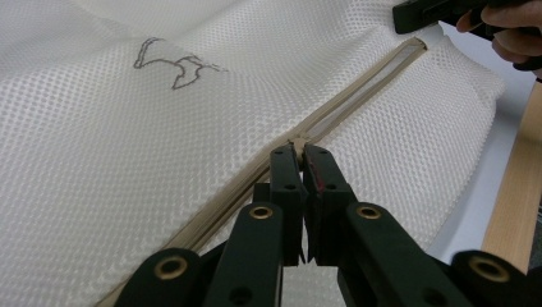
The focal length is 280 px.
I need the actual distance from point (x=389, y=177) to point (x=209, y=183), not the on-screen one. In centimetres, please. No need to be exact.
11 centimetres.

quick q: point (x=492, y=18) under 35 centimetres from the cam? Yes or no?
Yes.

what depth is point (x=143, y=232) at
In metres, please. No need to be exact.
0.12 metres.

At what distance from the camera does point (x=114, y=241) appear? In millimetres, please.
121 millimetres.

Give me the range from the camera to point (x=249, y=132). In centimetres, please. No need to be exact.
15 centimetres.

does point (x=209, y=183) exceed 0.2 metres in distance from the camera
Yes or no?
No.

